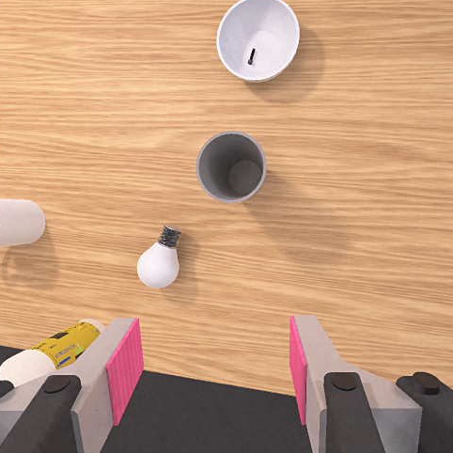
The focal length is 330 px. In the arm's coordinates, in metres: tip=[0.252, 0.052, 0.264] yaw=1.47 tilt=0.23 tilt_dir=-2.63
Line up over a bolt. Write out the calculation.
Bolt: pixel (251, 56)
Going straight down, the gripper lands at: (274, 239)
Offset right in the image ≈ -0.025 m
Offset up in the image ≈ 0.233 m
Image right, in the arm's axes = (cos(yaw), sin(yaw)) = (cos(1.47), sin(1.47)) = (0.101, 0.995)
Image up, in the arm's axes = (-sin(yaw), cos(yaw)) = (-0.995, 0.101)
Move = offset right * image right + offset up * image up = -0.025 * (0.101, 0.995) + 0.233 * (-0.995, 0.101) = (-0.234, -0.001) m
New position = tip + move = (0.252, 0.052) + (-0.234, -0.001) = (0.018, 0.051) m
Distance to move = sqrt((-0.234)^2 + (-0.001)^2) = 0.234 m
Lined up to begin with (within 0.02 m)? 0.234 >= 0.02, so no
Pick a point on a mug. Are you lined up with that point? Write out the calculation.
Mug: pixel (7, 224)
Going straight down, the gripper lands at: (274, 239)
Offset right in the image ≈ -0.339 m
Offset up in the image ≈ 0.030 m
Image right, in the arm's axes = (cos(yaw), sin(yaw)) = (cos(1.47), sin(1.47)) = (0.101, 0.995)
Image up, in the arm's axes = (-sin(yaw), cos(yaw)) = (-0.995, 0.101)
Move = offset right * image right + offset up * image up = -0.339 * (0.101, 0.995) + 0.030 * (-0.995, 0.101) = (-0.064, -0.334) m
New position = tip + move = (0.252, 0.052) + (-0.064, -0.334) = (0.188, -0.282) m
Distance to move = sqrt((-0.064)^2 + (-0.334)^2) = 0.340 m
Lined up (within 0.02 m)? 0.340 >= 0.02, so no
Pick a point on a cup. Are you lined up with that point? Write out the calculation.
Cup: pixel (231, 166)
Going straight down, the gripper lands at: (274, 239)
Offset right in the image ≈ -0.054 m
Offset up in the image ≈ 0.096 m
Image right, in the arm's axes = (cos(yaw), sin(yaw)) = (cos(1.47), sin(1.47)) = (0.101, 0.995)
Image up, in the arm's axes = (-sin(yaw), cos(yaw)) = (-0.995, 0.101)
Move = offset right * image right + offset up * image up = -0.054 * (0.101, 0.995) + 0.096 * (-0.995, 0.101) = (-0.101, -0.044) m
New position = tip + move = (0.252, 0.052) + (-0.101, -0.044) = (0.151, 0.008) m
Distance to move = sqrt((-0.101)^2 + (-0.044)^2) = 0.110 m
Lined up (within 0.02 m)? 0.110 >= 0.02, so no
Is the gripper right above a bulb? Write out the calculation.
Bulb: pixel (161, 259)
Going straight down, the gripper lands at: (274, 239)
Offset right in the image ≈ -0.140 m
Offset up in the image ≈ -0.020 m
Image right, in the arm's axes = (cos(yaw), sin(yaw)) = (cos(1.47), sin(1.47)) = (0.101, 0.995)
Image up, in the arm's axes = (-sin(yaw), cos(yaw)) = (-0.995, 0.101)
Move = offset right * image right + offset up * image up = -0.140 * (0.101, 0.995) + (-0.020) * (-0.995, 0.101) = (0.006, -0.141) m
New position = tip + move = (0.252, 0.052) + (0.006, -0.141) = (0.258, -0.089) m
Distance to move = sqrt(0.006^2 + (-0.141)^2) = 0.141 m
Lined up (within 0.02 m)? 0.141 >= 0.02, so no
